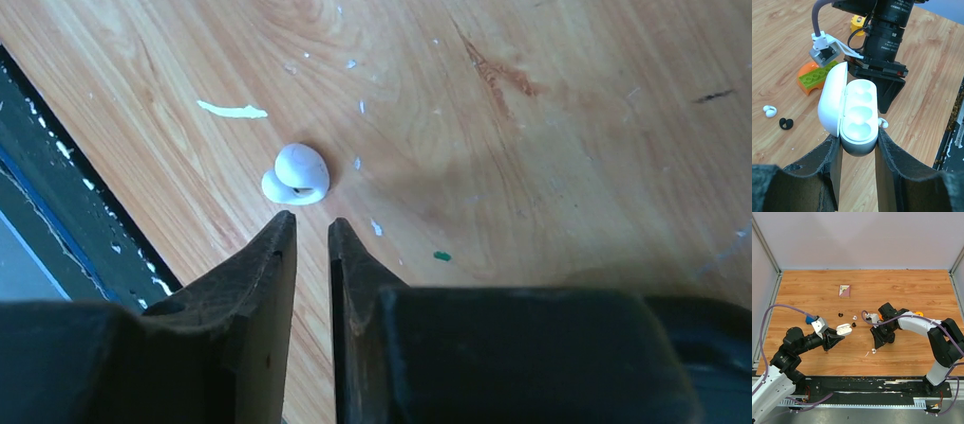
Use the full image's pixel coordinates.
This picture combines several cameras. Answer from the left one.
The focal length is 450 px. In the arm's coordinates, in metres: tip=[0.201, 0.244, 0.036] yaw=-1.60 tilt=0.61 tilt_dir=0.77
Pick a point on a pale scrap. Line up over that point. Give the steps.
Pale scrap: pixel (233, 110)
Going straight down, the gripper lands at: (341, 191)
Error right in the picture ≈ -0.047 m
Error up in the picture ≈ 0.024 m
Picture right, in the arm's axes = (cos(yaw), sin(yaw)) = (cos(-1.60), sin(-1.60)) = (-0.029, -1.000)
Picture up, in the arm's axes = (-sin(yaw), cos(yaw)) = (1.000, -0.029)
Move = error right * picture right + error up * picture up = -0.047 * (-0.029, -1.000) + 0.024 * (1.000, -0.029) = (0.025, 0.046) m
Target = tip + move = (0.201, 0.244) + (0.025, 0.046) = (0.226, 0.290) m
Length of the move = sqrt(0.025^2 + 0.046^2) = 0.052 m
Lined up before moving (within 0.02 m)? 0.052 >= 0.02, so no
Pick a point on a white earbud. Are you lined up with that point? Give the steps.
White earbud: pixel (296, 176)
Going straight down, the gripper lands at: (341, 191)
Error right in the picture ≈ -0.011 m
Error up in the picture ≈ 0.009 m
Picture right, in the arm's axes = (cos(yaw), sin(yaw)) = (cos(-1.60), sin(-1.60)) = (-0.029, -1.000)
Picture up, in the arm's axes = (-sin(yaw), cos(yaw)) = (1.000, -0.029)
Move = error right * picture right + error up * picture up = -0.011 * (-0.029, -1.000) + 0.009 * (1.000, -0.029) = (0.009, 0.011) m
Target = tip + move = (0.201, 0.244) + (0.009, 0.011) = (0.210, 0.255) m
Length of the move = sqrt(0.009^2 + 0.011^2) = 0.014 m
Lined up (within 0.02 m)? 0.014 < 0.02, so yes
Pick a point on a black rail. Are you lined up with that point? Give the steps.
Black rail: pixel (4, 159)
Going straight down, the gripper lands at: (341, 191)
Error right in the picture ≈ -0.240 m
Error up in the picture ≈ -0.038 m, ignoring height (the point only appears above the landing spot because of the viewpoint)
Picture right, in the arm's axes = (cos(yaw), sin(yaw)) = (cos(-1.60), sin(-1.60)) = (-0.029, -1.000)
Picture up, in the arm's axes = (-sin(yaw), cos(yaw)) = (1.000, -0.029)
Move = error right * picture right + error up * picture up = -0.240 * (-0.029, -1.000) + (-0.038) * (1.000, -0.029) = (-0.031, 0.241) m
Target = tip + move = (0.201, 0.244) + (-0.031, 0.241) = (0.170, 0.485) m
Length of the move = sqrt((-0.031)^2 + 0.241^2) = 0.243 m
Lined up (within 0.02 m)? 0.243 >= 0.02, so no
